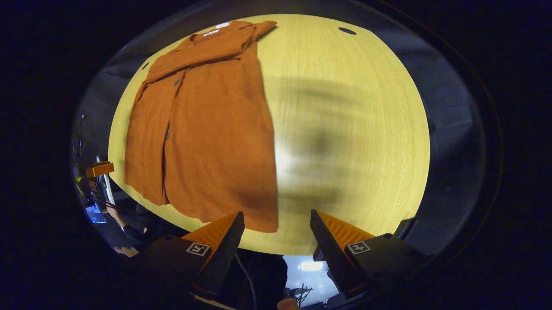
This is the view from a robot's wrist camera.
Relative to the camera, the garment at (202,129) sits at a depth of 18.8 centimetres.
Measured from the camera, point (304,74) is 18.4 centimetres away.
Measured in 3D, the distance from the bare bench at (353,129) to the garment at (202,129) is 22.5 centimetres.
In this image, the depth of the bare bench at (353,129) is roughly 17.5 centimetres.
